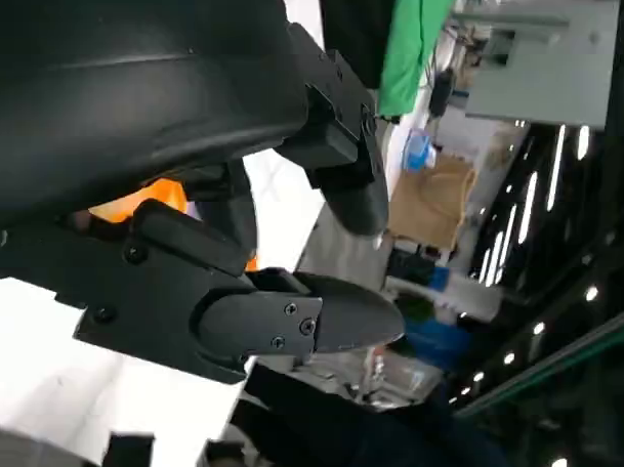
Which is closer: the spot at pixel (550, 289), the spot at pixel (402, 97)? Use a full sentence.
The spot at pixel (550, 289) and the spot at pixel (402, 97) differ in depth, and the closer of them is the spot at pixel (402, 97).
How much further from the camera does the spot at pixel (590, 4) appear to be than the spot at pixel (397, 75)? In centimetres, please. Use a full sentence.
The distance from the camera to the spot at pixel (590, 4) exceeds that to the spot at pixel (397, 75) by 42 centimetres.
Is the spot at pixel (507, 370) in excess of 200 centimetres from the lens? Answer yes or no.
yes
Compute the depth of the spot at pixel (44, 456) in camera coordinates. In centimetres, please. Use a full sentence.
The range from the camera to the spot at pixel (44, 456) is 119 centimetres.
What is the Euclidean distance between the spot at pixel (44, 456) and the spot at pixel (550, 289)? In centimetres, please. Use a full sentence.
A straight line from the spot at pixel (44, 456) to the spot at pixel (550, 289) would be 512 centimetres long.
Distance, the spot at pixel (590, 4) to the spot at pixel (402, 97)? In centimetres, please. Use a full sentence.
The spot at pixel (590, 4) and the spot at pixel (402, 97) sit about 87 centimetres from each other.
Kindly provide the distance between the spot at pixel (397, 75) and the spot at pixel (551, 87). In centimetres, please. Use a full sentence.
The estimated distance from the spot at pixel (551, 87) to the spot at pixel (397, 75) is 61 centimetres.
